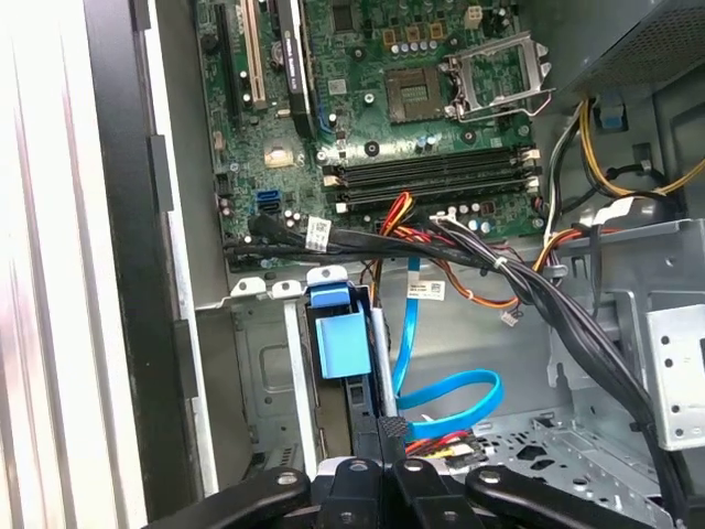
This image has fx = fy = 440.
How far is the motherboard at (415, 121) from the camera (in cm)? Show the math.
Physical size ≈ 24.6 cm
Endpoints: (208, 121), (530, 121)
Size in the image = 530 − 208 = 322 px
Distance = focal length × physical size / size in the image = 440 × 24.6 / 322 = 33.6 cm
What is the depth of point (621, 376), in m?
0.223
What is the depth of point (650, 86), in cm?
31.7
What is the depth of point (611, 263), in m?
0.259
